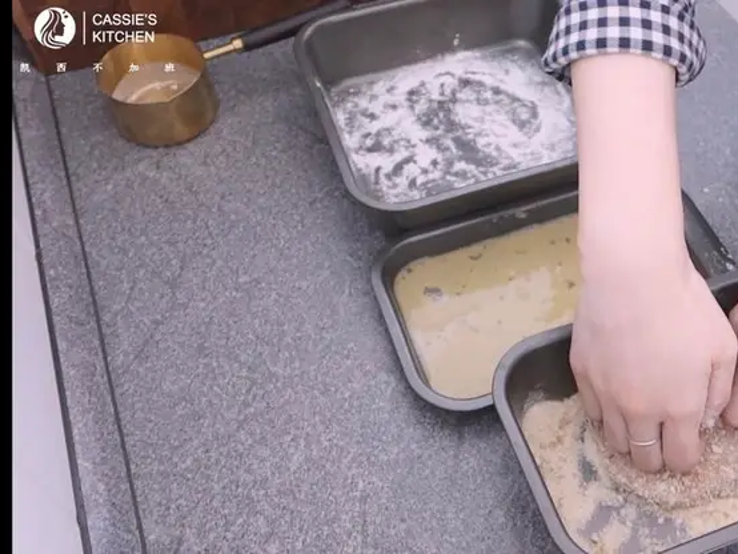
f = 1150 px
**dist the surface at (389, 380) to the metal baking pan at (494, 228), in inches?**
5.3

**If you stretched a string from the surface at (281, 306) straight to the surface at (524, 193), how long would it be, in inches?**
6.9

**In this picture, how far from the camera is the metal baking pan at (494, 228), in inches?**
30.7

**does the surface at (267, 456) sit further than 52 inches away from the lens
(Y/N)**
N

